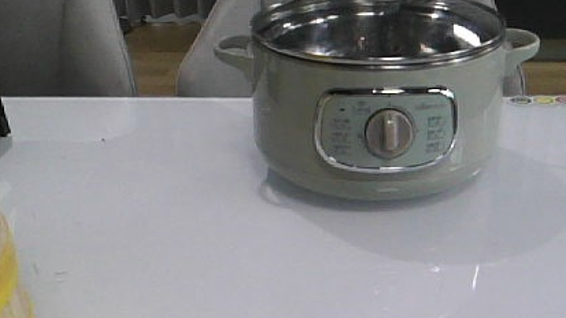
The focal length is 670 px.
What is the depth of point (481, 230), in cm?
59.5
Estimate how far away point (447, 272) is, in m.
0.541
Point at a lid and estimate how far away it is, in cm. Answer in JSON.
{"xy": [381, 22], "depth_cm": 61.6}
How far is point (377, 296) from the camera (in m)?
0.511
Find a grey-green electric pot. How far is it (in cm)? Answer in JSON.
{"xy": [376, 77], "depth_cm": 54.5}
